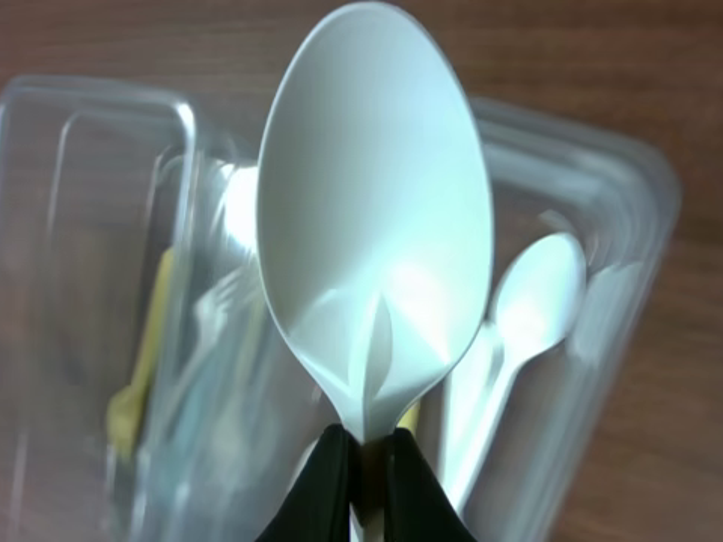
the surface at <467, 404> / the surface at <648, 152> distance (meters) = 0.152
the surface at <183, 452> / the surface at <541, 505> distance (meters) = 0.225
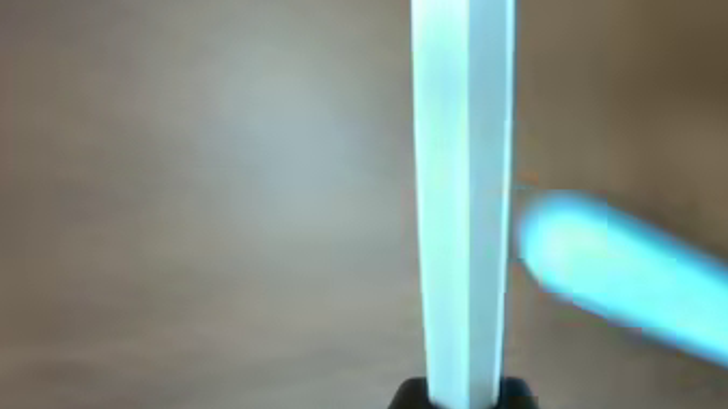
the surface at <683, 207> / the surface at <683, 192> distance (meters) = 0.004
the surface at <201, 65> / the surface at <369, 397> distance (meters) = 0.098
